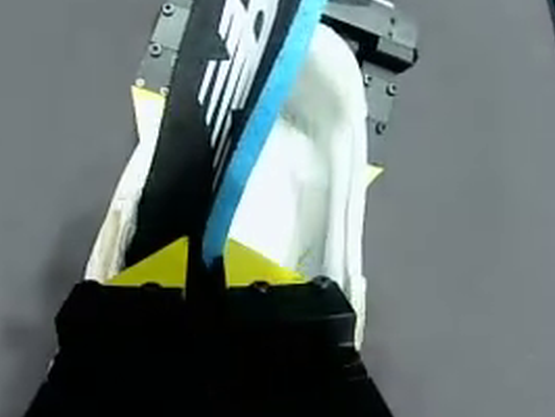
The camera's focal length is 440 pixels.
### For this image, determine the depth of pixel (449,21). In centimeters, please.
28 cm

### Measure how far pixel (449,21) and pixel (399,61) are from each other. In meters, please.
0.12 m

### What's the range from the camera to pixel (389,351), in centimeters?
24 cm

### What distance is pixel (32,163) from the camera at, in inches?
8 in

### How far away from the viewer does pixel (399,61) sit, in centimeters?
20 cm

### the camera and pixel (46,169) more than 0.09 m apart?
Yes

